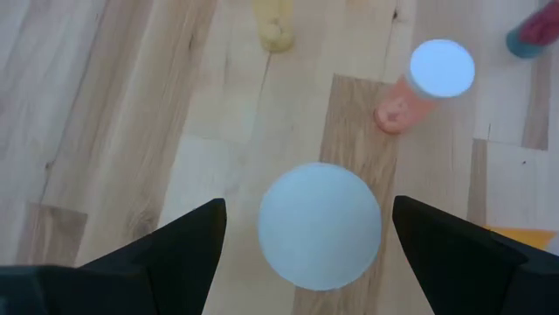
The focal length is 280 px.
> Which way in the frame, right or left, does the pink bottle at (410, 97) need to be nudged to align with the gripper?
left
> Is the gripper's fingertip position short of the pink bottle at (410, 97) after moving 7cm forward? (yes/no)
no
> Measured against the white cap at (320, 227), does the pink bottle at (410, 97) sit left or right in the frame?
right
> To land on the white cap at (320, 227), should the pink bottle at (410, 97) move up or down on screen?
down
